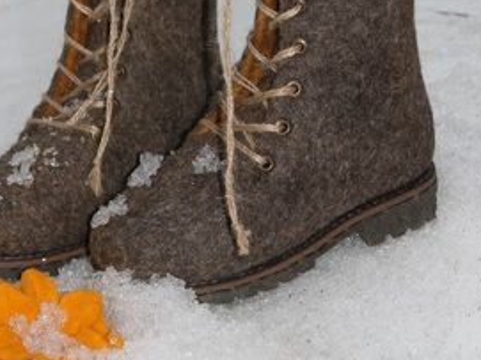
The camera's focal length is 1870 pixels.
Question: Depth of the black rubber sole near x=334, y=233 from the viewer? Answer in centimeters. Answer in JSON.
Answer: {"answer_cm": 108.6}

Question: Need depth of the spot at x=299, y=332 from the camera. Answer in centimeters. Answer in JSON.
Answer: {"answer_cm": 102.7}

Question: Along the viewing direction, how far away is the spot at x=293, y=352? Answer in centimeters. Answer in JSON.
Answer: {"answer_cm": 100.7}

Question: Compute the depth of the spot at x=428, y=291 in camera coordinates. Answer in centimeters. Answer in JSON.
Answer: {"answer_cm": 105.8}

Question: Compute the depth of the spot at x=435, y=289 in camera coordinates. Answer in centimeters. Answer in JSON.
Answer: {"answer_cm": 106.0}

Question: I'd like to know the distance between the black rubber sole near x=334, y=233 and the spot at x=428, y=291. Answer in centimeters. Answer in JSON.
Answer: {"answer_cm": 6.5}

